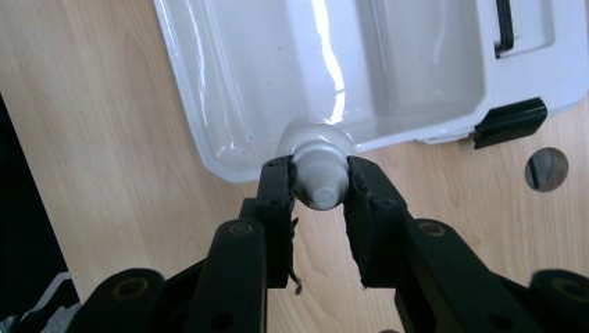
The scene depth at the white tube seen at (318, 181) is 9.8 cm.
As for the white lid seen at (264, 61) and the point at (49, 299), the farther away is the point at (49, 299).
The point at (495, 49) appears at a camera distance of 26.8 cm.
The white lid seen at (264, 61) and the point at (71, 149) are 20.3 cm apart.
The distance from the camera to the point at (335, 229) is 31.5 cm.
From the viewpoint of this photo, the point at (524, 167) is 32.0 cm away.
distance from the point at (49, 299) to the point at (456, 194) is roughly 51.5 cm
